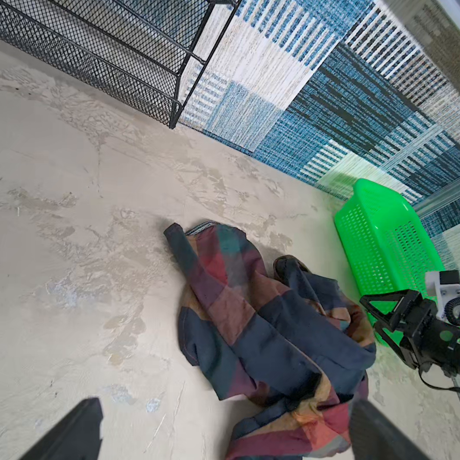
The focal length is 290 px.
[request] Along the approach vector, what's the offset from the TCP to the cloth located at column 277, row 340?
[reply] 0.204 meters.
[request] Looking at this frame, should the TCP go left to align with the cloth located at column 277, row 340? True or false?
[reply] False.
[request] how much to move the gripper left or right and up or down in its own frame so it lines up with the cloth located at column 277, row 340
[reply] 0.066 meters to the right and 0.160 meters down.
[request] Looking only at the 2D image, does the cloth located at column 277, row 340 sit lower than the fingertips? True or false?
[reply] False.
